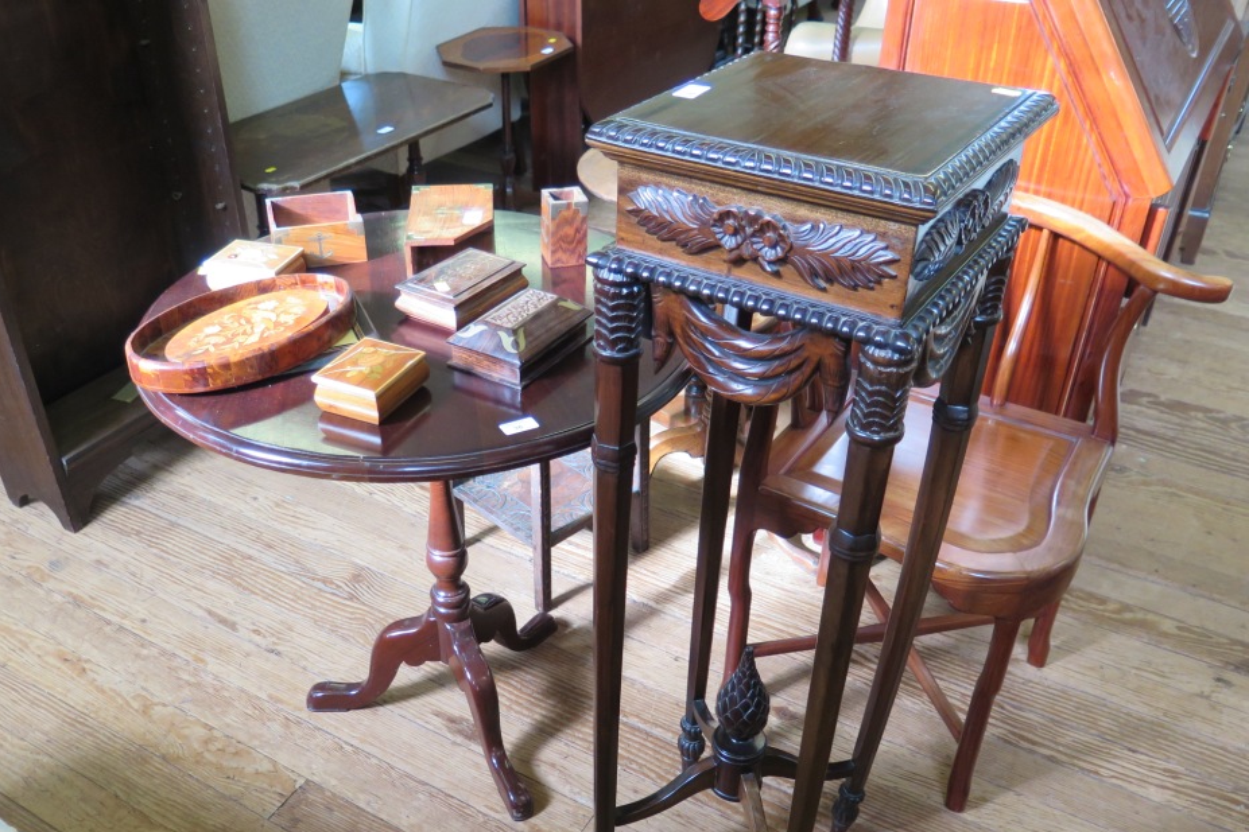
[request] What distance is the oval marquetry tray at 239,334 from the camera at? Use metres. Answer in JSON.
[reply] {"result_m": 2.533}
